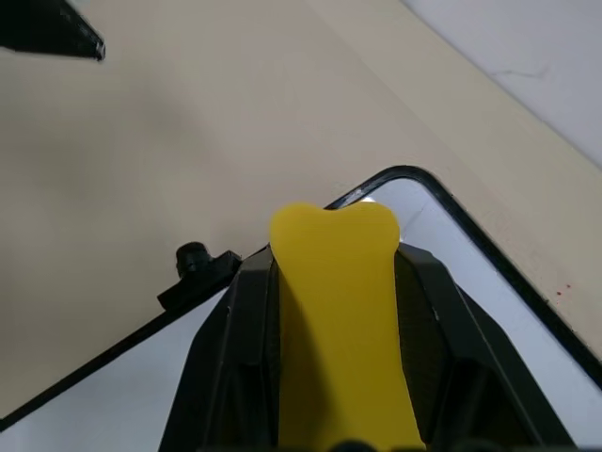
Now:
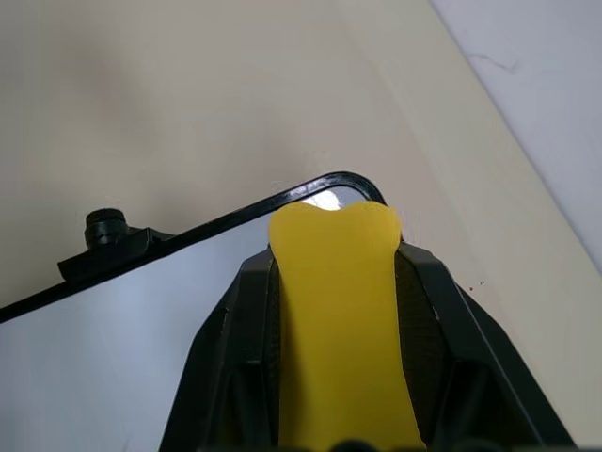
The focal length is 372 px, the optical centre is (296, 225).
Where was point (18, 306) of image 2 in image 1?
[126, 337]
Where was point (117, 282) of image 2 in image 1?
[207, 304]
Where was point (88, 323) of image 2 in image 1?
[186, 343]
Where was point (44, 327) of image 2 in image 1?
[149, 352]
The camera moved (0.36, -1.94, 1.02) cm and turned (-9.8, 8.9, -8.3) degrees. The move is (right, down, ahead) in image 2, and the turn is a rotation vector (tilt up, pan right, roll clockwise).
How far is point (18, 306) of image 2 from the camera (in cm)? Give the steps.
In image 1: (126, 337)
Lens distortion: small
Without the rotation = (126, 337) rotated by (9.8, -8.9, 8.3) degrees = (46, 246)
Shift in y = 246 - 306 = -60 px
Pixels from centre = 246 - 225 = 21 px
Depth = (focal length × move down - pixels from centre × move ahead) / shift = (372 × (-1.94) - 21 × 1.02) / (-60) = (-721.68 - 21.42) / (-60) = -743.1 / (-60) = 12.4 cm
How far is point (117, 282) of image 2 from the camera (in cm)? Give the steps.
In image 1: (207, 304)
Lens distortion: small
Without the rotation = (207, 304) rotated by (9.8, -8.9, 8.3) degrees = (139, 223)
Shift in y = 223 - 282 = -59 px
Pixels from centre = 223 - 225 = -2 px
Depth = (focal length × move down - pixels from centre × move ahead) / shift = (372 × (-1.94) - (-2) × 1.02) / (-59) = (-721.68 - (-2.04)) / (-59) = -719.64 / (-59) = 12.2 cm
